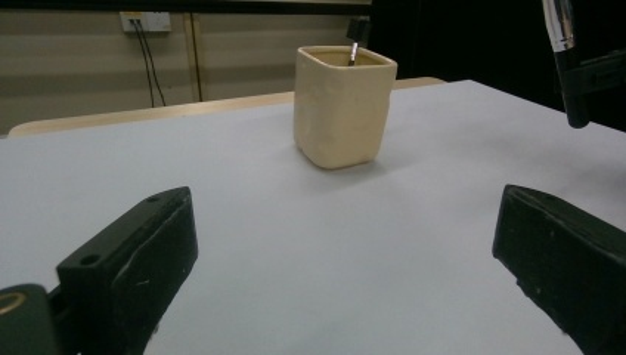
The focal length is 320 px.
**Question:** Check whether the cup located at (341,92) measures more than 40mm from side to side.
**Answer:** Yep.

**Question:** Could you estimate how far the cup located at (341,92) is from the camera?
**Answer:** 287mm.

